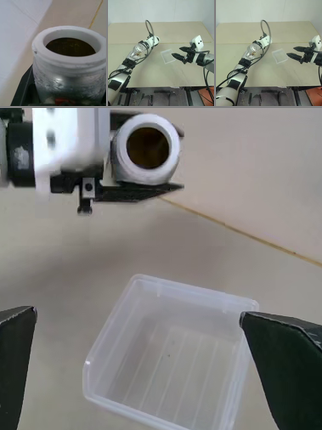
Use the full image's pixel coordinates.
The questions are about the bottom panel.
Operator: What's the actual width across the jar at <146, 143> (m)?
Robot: Roughly 0.045 meters
